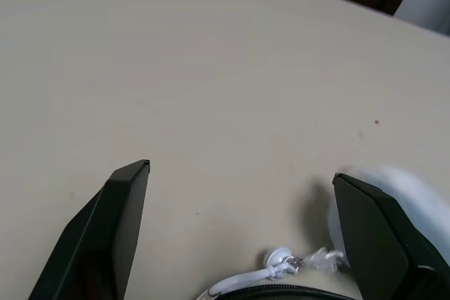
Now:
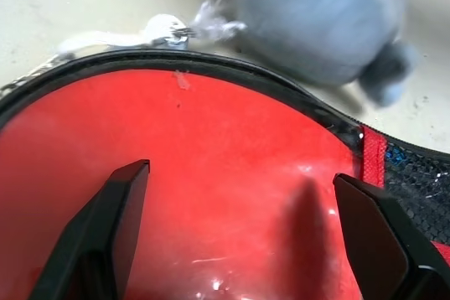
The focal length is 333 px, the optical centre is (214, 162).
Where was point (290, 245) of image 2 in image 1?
out of view
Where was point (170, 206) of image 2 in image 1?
out of view
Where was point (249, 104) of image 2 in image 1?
out of view
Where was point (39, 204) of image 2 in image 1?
out of view
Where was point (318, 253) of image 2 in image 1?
out of view
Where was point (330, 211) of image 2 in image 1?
out of view
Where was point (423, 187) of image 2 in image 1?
out of view
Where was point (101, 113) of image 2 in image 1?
out of view
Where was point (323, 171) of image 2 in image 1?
out of view
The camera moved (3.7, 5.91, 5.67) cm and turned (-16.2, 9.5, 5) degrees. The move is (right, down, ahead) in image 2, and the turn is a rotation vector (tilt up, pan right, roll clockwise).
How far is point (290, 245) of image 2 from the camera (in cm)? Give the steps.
Same point in image 1: out of view, so can't triangulate
Estimated depth ≈ 13.0 cm
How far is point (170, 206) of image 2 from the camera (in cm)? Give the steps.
Same point in image 1: out of view, so can't triangulate
Estimated depth ≈ 12.9 cm
